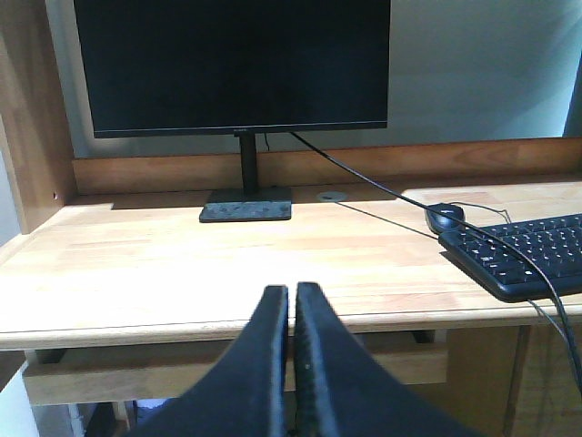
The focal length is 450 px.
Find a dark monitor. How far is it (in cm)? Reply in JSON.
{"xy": [176, 67], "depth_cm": 78.7}
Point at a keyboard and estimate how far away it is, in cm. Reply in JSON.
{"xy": [550, 241], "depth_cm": 64.3}
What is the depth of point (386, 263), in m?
0.65
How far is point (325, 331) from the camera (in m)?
0.09
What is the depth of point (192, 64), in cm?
78.6
